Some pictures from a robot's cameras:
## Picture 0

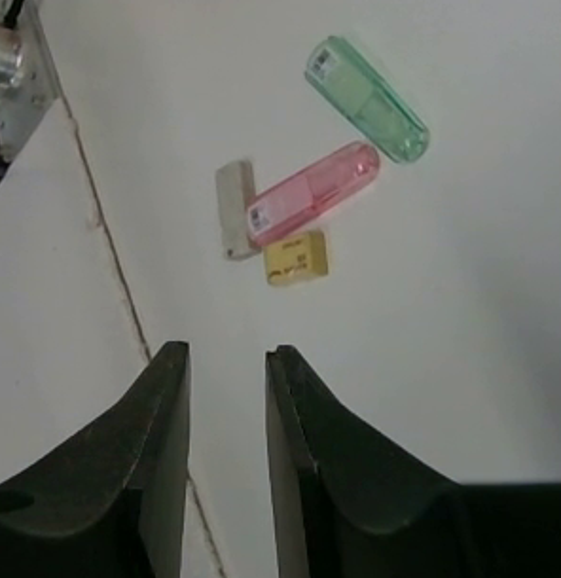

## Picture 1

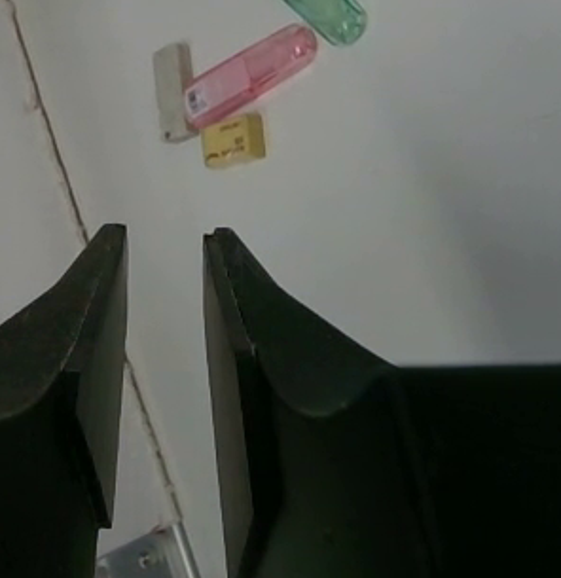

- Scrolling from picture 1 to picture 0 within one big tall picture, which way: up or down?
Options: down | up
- up
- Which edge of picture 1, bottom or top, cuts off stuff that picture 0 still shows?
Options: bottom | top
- top
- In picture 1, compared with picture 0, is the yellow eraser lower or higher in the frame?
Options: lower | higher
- higher
